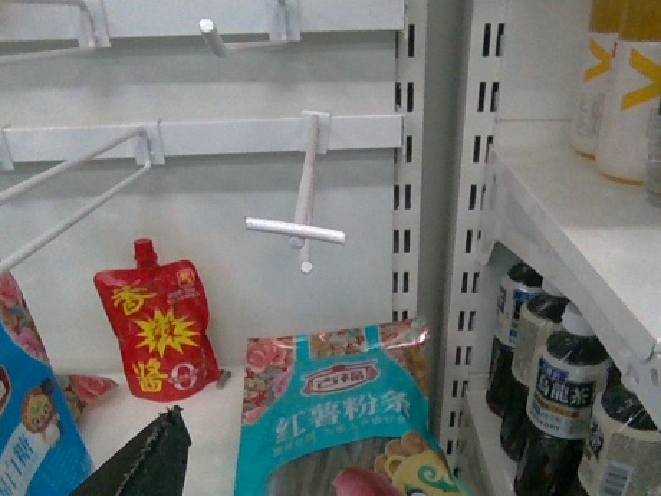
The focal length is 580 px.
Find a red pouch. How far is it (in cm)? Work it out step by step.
Pixel: (161, 332)
Edges: (115, 334), (207, 303)
Span in the image = √((207 − 115)² + (334 − 303)²) = 97 px
Physical span ≈ 9.4 cm
Depth = focal length × physical span ÷ span in the image = 580 × 9.4 ÷ 97 = 56.2 cm
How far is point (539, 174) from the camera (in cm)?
47.3
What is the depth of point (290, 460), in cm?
48.1
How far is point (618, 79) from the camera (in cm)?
42.4
